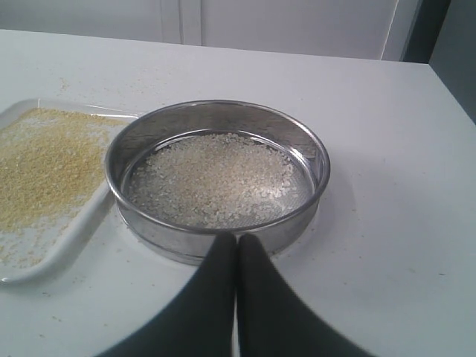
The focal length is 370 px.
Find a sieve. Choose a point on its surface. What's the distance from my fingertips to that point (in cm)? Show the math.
Where the fingertips would meet: at (241, 265), depth ≈ 12.0 cm
Sieve: at (262, 126), depth ≈ 43.1 cm
Ahead = object depth - fingertip depth = 43.1 - 12.0 = 31.1 cm
Right of the fingertips ≈ 2.8 cm
Down from the fingertips ≈ -7.7 cm
Total distance = sqrt(ahead^2 + right^2 + down^2) = sqrt(31.1^2 + 2.8^2 + (-7.7)^2) = 32.2 cm
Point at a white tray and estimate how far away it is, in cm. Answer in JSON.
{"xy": [65, 243], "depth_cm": 31.4}
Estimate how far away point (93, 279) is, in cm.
29.8
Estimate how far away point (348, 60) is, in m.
0.68
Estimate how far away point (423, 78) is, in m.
0.62
